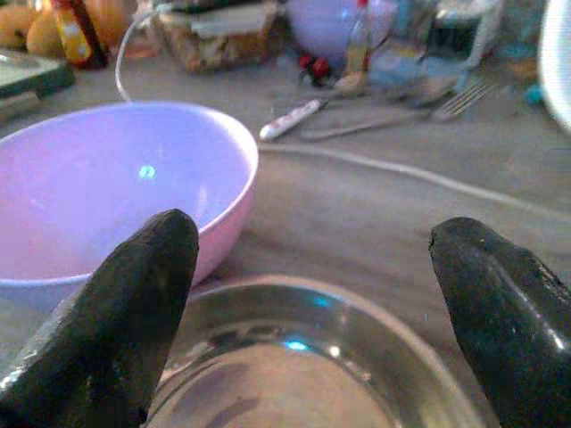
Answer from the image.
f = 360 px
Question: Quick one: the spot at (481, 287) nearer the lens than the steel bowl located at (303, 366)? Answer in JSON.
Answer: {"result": true}

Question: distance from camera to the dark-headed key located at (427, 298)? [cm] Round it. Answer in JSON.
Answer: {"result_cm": null}

